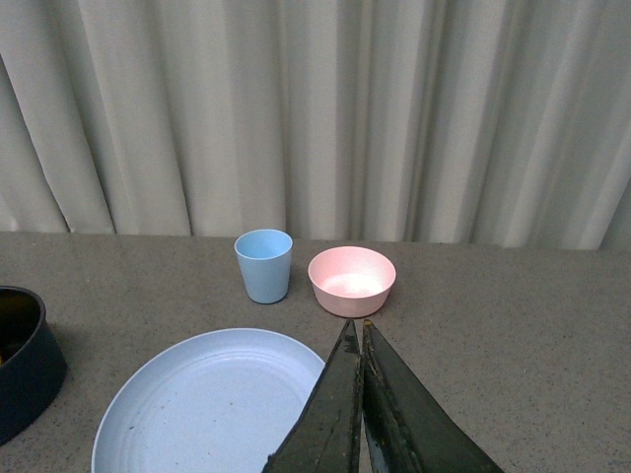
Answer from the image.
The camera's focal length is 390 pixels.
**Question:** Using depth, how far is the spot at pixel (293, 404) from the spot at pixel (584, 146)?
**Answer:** 596 mm

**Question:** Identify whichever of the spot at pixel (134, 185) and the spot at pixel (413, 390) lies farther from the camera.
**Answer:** The spot at pixel (134, 185)

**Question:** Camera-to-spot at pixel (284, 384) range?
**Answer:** 416 mm

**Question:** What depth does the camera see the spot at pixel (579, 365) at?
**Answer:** 450 mm

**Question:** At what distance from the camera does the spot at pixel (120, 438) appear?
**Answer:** 359 mm

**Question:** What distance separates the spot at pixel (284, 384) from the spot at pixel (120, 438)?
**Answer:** 160 mm

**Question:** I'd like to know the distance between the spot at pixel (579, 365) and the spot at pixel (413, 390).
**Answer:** 486 mm

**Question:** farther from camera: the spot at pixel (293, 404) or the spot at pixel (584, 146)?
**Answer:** The spot at pixel (584, 146)

